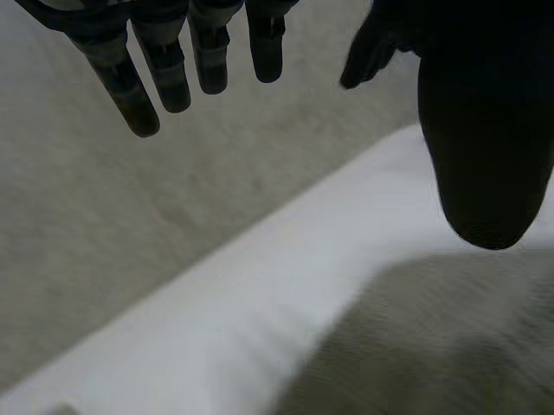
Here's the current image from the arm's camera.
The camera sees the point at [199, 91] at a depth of 26.3in.
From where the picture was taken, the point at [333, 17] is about 31.7in away.
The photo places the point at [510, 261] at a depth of 10.9in.
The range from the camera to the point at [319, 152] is 31.3in.
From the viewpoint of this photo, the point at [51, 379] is 21.6in away.
